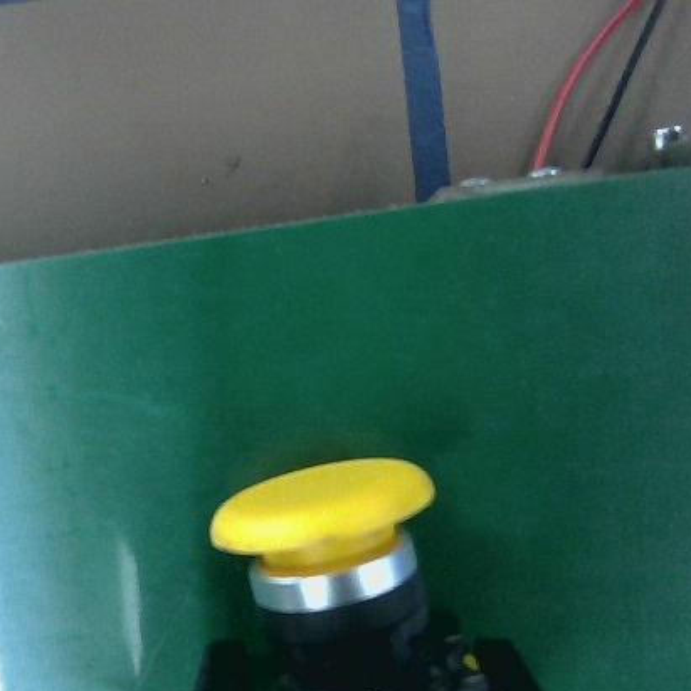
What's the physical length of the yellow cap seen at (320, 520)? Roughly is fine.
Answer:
It comes to about 41 mm.
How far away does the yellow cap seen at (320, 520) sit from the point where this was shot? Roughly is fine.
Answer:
I'd say 133 mm.
